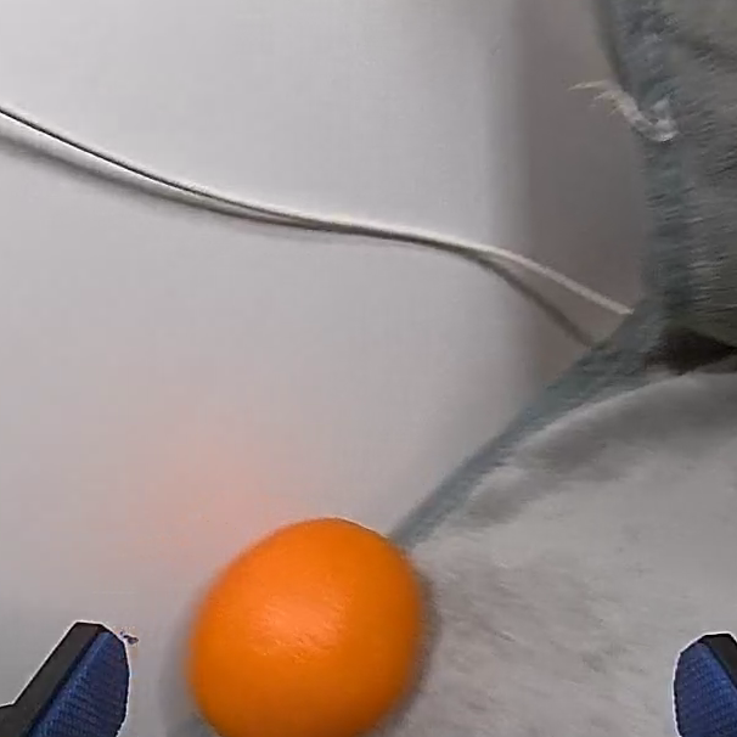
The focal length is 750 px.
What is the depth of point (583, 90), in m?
0.23
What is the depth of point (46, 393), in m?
0.19
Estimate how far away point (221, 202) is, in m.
0.19
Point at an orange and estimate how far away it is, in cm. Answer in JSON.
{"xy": [305, 645], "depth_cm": 18.5}
